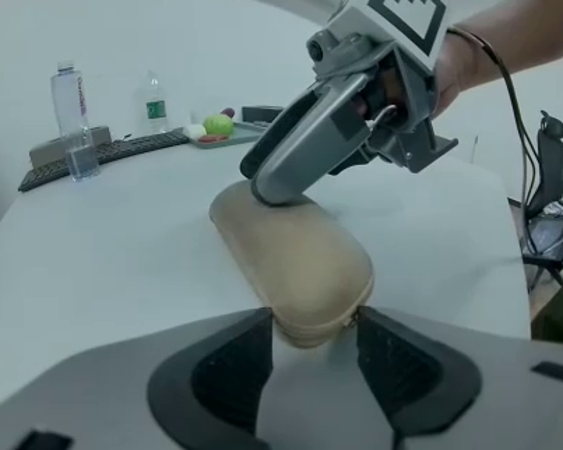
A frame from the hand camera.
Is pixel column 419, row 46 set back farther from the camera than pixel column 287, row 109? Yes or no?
No

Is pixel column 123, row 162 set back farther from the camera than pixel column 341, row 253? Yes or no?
Yes

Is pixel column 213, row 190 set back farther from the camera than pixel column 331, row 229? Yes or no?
Yes

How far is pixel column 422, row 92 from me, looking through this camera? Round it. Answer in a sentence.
Pixel column 422, row 92 appears at a camera distance of 10 cm.

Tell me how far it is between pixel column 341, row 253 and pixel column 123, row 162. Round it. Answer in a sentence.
The Euclidean distance from pixel column 341, row 253 to pixel column 123, row 162 measures 54 cm.

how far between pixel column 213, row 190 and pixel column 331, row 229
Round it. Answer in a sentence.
The direct distance between pixel column 213, row 190 and pixel column 331, row 229 works out to 22 cm.

